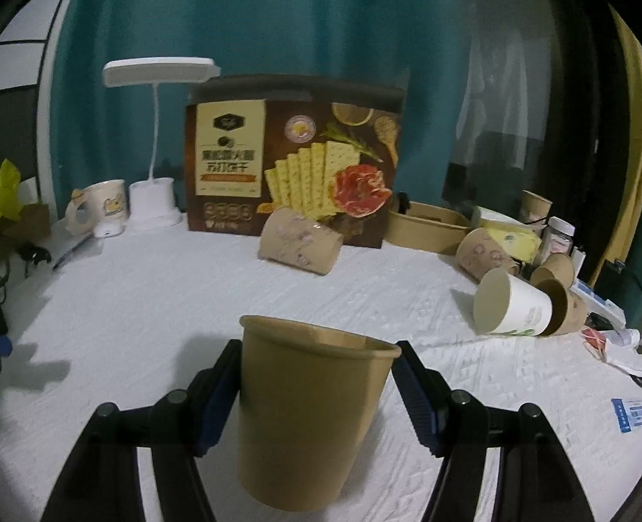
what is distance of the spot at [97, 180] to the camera around 47.7 cm
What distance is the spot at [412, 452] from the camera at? around 13.6 cm
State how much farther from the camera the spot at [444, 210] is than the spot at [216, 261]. around 15.9 cm
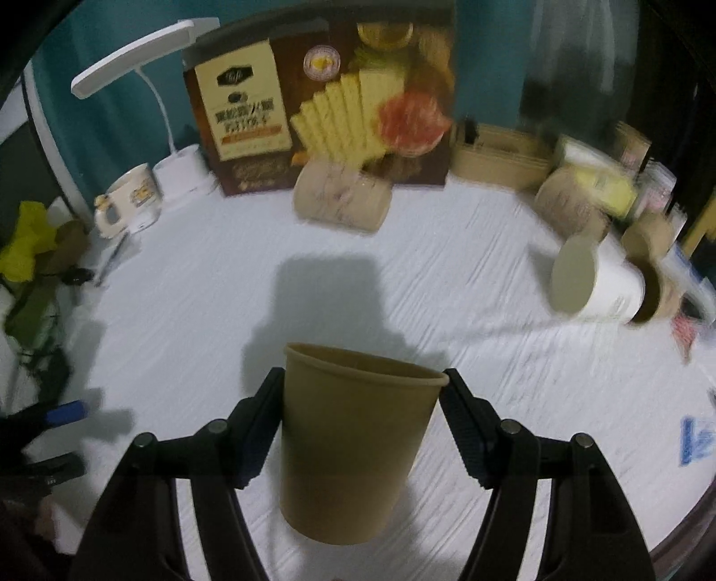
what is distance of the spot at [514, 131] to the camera around 34.2 cm
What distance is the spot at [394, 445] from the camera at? around 8.2 cm
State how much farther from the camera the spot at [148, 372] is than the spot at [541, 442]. around 13.2 cm
